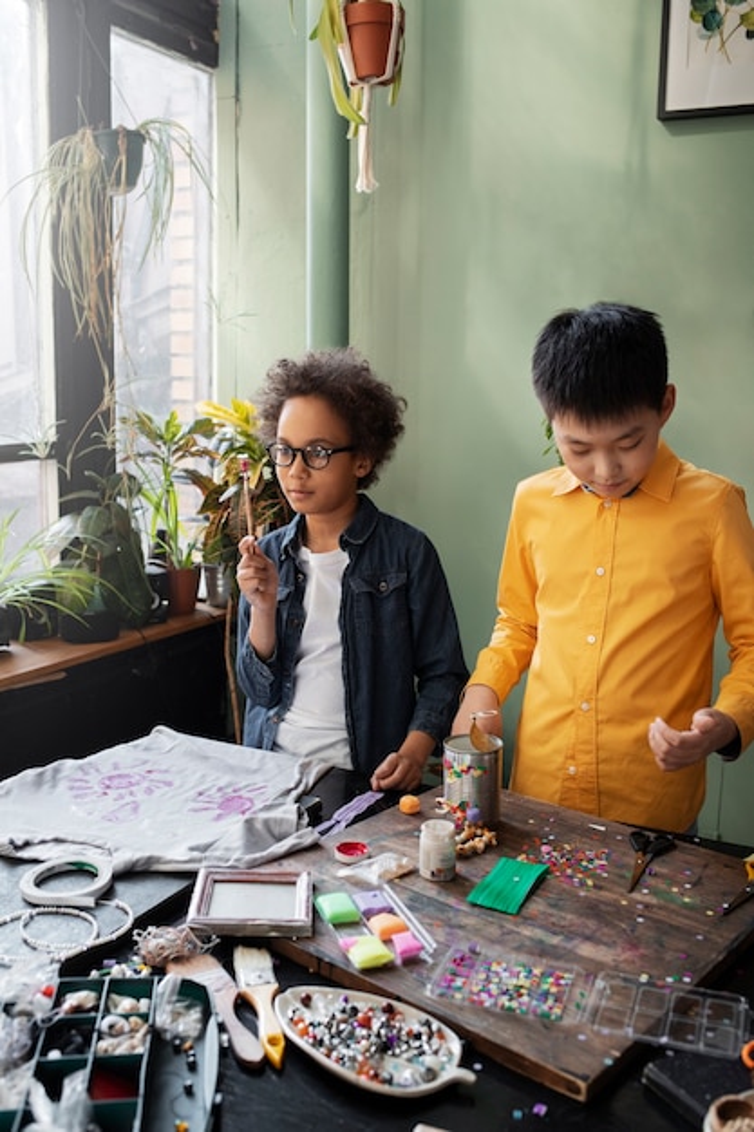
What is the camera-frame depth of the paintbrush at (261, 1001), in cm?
121.4
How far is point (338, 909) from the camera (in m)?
1.346
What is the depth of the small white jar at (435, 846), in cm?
143.3
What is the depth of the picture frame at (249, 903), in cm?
137.2
